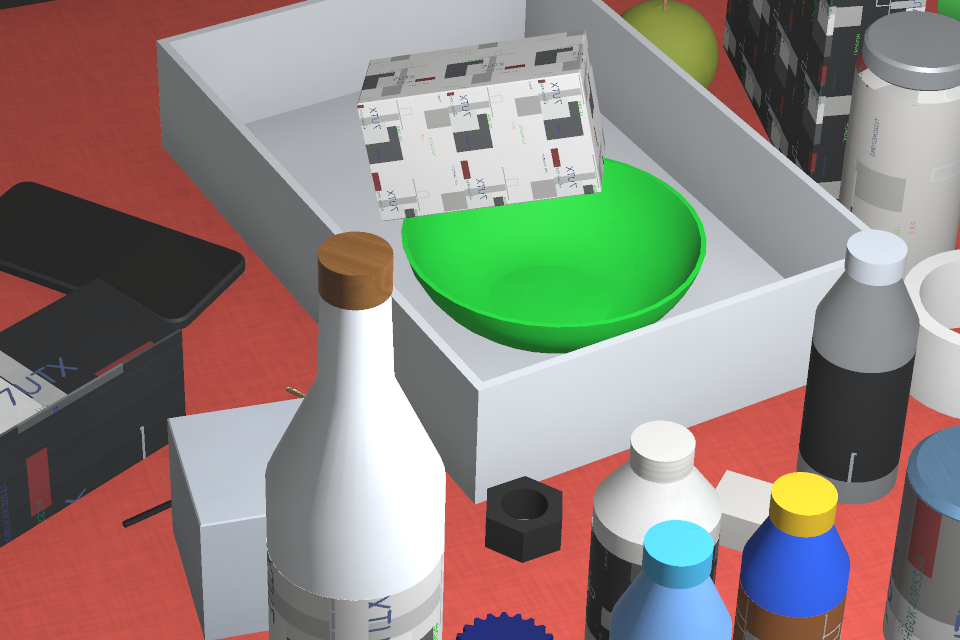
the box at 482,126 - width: 0.09 metres.
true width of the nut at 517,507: 0.04 metres.
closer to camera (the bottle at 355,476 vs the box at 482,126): The bottle.
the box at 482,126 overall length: 0.13 metres.
